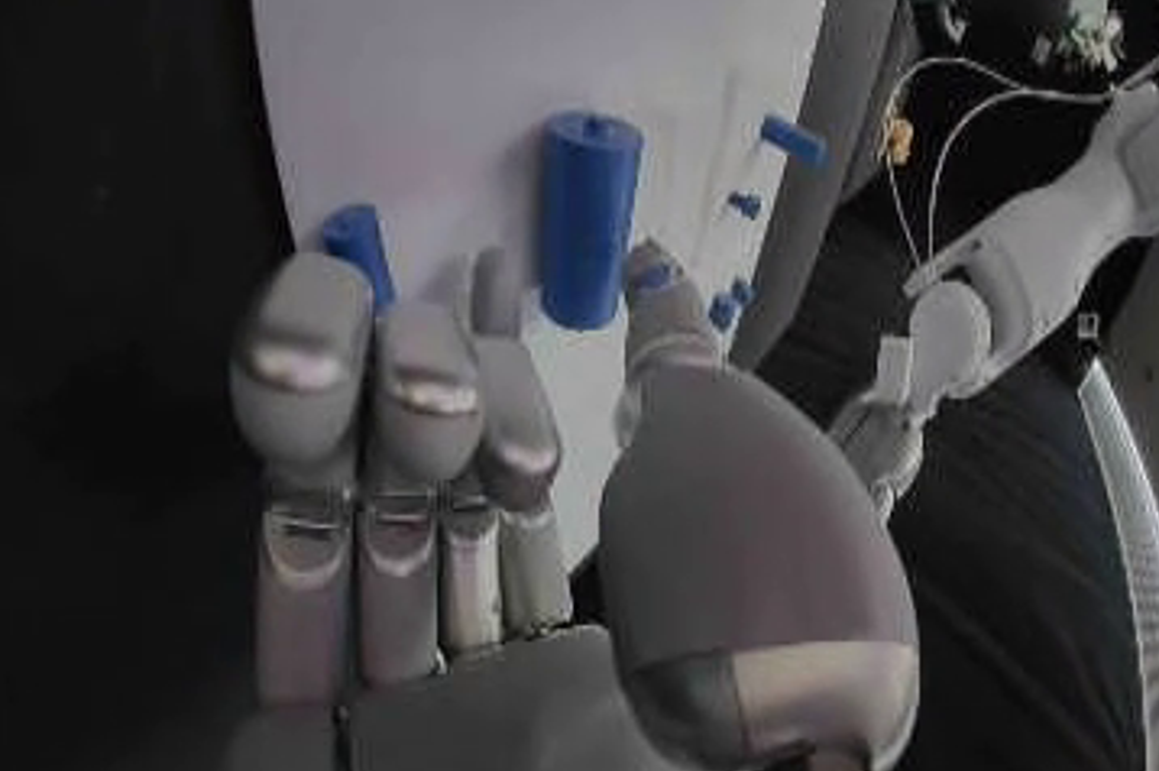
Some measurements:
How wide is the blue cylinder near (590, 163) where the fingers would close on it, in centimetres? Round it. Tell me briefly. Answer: About 3 centimeters across.
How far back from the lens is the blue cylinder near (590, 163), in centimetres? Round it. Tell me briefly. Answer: The camera is 13 centimeters from the blue cylinder near (590, 163).
